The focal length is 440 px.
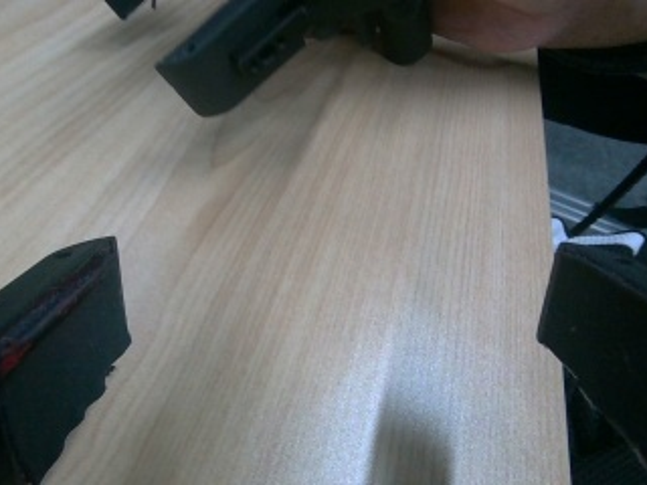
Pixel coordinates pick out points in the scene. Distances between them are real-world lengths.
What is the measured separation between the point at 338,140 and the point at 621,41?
0.501 feet

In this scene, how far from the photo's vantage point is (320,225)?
0.153 m

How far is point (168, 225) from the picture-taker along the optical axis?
0.139 meters

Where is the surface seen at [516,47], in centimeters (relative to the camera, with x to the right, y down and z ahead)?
(9.6, -9.7, 22.5)

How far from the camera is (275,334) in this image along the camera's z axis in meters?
0.124

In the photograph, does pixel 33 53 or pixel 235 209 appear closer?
pixel 235 209

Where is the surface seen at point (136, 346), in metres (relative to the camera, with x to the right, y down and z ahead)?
(-0.050, 0.028, 0.113)

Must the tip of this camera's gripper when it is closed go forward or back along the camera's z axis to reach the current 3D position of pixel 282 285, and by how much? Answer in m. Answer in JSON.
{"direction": "forward", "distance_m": 0.021}

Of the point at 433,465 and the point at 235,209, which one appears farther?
the point at 235,209

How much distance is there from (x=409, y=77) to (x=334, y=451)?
186 millimetres

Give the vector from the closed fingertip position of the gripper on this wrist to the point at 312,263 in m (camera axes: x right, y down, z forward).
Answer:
(-0.005, -0.001, 0.028)

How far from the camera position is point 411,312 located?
0.138 m

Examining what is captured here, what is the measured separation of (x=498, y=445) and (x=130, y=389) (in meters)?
0.096

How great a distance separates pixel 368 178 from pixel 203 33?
0.082 m

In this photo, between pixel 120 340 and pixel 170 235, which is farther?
pixel 170 235

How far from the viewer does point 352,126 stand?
19.3cm

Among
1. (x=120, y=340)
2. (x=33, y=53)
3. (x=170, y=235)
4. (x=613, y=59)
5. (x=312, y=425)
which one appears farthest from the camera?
(x=613, y=59)

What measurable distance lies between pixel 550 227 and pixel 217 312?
0.134 m

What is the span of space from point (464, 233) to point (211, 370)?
10.3cm

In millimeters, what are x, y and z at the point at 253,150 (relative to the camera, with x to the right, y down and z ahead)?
(-28, -36, 170)

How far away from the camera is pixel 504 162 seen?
19.9 centimetres

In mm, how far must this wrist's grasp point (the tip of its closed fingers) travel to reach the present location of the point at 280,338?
25

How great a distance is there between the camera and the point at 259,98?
0.193 meters

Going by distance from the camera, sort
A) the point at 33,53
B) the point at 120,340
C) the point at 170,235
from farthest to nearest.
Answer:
the point at 33,53, the point at 170,235, the point at 120,340

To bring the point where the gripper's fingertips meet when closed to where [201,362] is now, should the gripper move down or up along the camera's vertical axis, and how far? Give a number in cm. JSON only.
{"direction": "down", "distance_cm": 2.4}

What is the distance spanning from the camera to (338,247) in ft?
0.489

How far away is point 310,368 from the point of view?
4.71 inches
